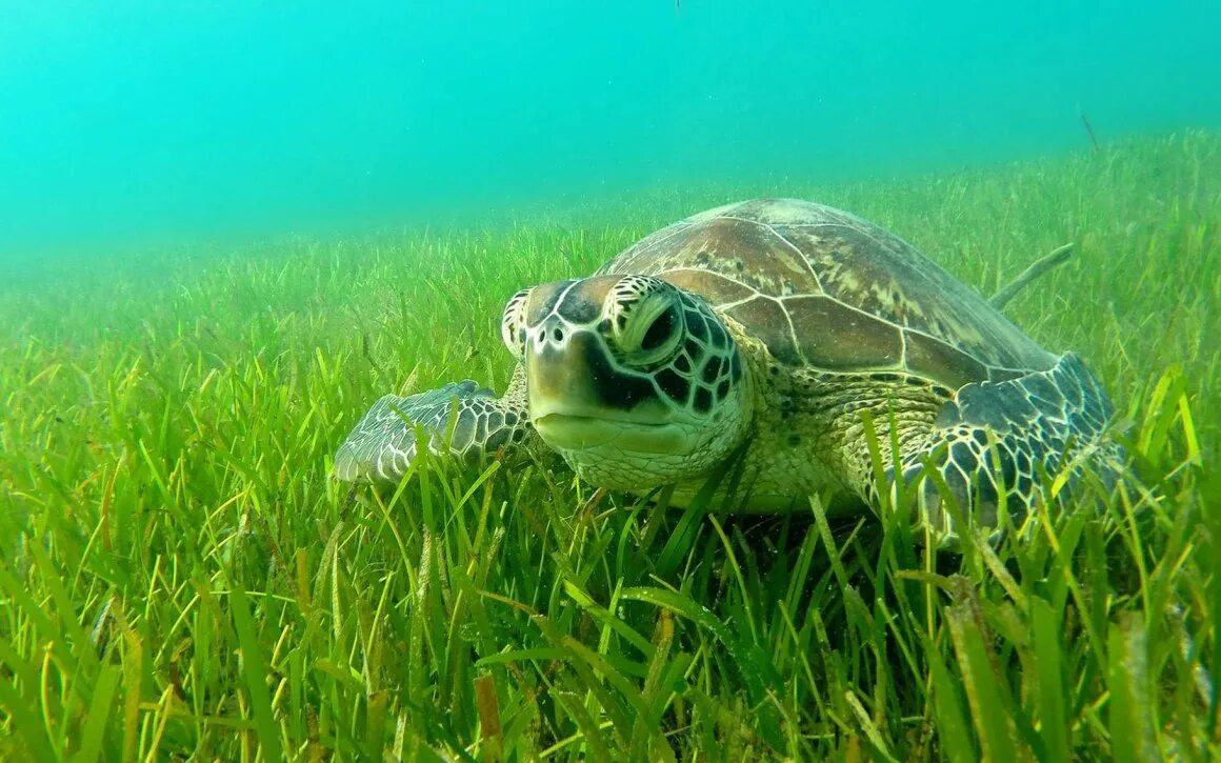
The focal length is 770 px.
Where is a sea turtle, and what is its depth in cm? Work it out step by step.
Pixel: (768, 376)
Endpoints: (378, 401), (1098, 382)
Size in the image = √((1098 − 378)² + (401 − 382)²) = 720 px
Real size ≈ 68.0 cm
Distance from the camera = focal length × real size ÷ size in the image = 770 × 68.0 ÷ 720 = 72.7 cm
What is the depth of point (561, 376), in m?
0.572
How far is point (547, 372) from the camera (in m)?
0.575
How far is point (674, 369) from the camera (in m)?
0.604
